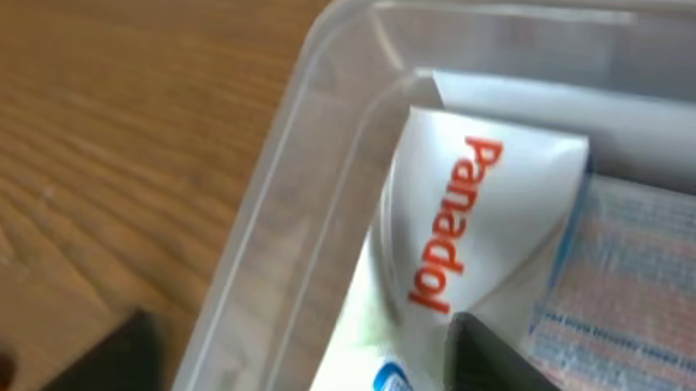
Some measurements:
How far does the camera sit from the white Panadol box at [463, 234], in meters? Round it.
0.14 m.

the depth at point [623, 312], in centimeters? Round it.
14 cm.

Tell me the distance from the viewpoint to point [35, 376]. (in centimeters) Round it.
26 cm.

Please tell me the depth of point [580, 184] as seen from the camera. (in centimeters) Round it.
14 cm.

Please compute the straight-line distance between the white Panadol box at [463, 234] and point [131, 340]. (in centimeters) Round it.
9 cm.

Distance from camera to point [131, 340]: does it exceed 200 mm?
No.

